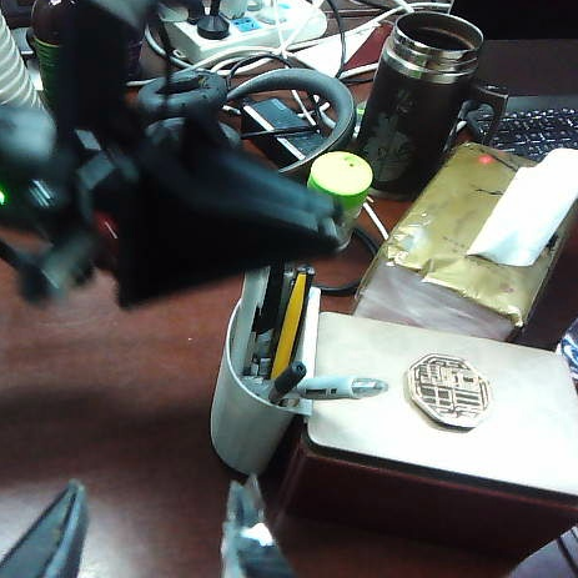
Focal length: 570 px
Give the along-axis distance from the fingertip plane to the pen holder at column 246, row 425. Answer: 17.0cm
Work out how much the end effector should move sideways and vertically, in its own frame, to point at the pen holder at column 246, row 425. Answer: Right by 2.9cm / down by 15.9cm
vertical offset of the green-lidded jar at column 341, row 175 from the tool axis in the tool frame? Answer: Down by 9.2cm
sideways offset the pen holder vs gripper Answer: Right by 2.9cm
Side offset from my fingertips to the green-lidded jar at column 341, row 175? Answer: Right by 11.3cm
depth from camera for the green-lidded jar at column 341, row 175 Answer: 46.7cm
